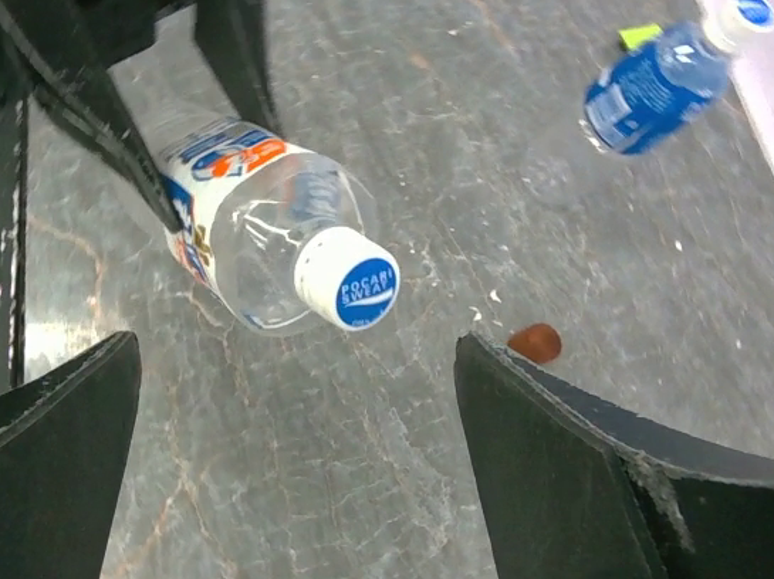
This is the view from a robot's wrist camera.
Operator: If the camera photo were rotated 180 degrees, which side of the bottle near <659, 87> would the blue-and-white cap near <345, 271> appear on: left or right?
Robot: Right.
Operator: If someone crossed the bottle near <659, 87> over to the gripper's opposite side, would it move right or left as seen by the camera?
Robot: Left.
